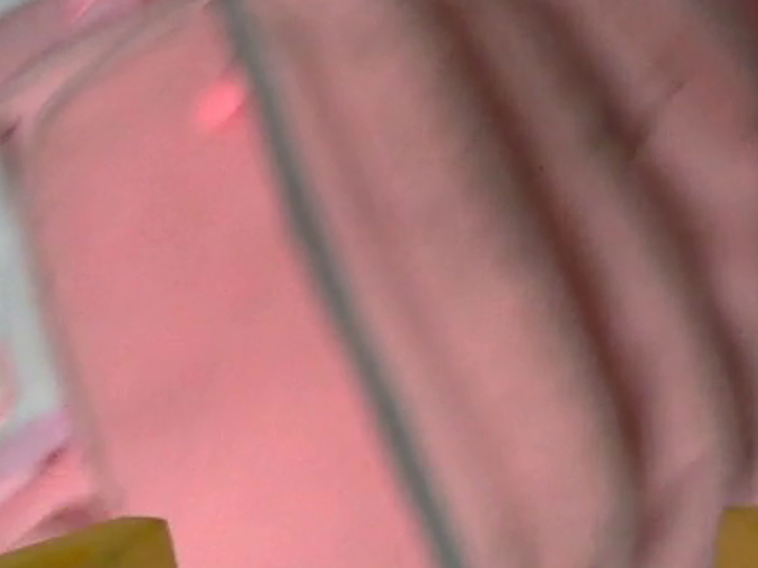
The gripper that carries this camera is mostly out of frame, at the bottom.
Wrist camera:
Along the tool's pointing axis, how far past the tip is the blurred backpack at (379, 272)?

13 centimeters

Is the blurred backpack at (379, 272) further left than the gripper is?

Yes

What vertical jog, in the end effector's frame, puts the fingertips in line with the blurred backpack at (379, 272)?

Down 4 centimeters

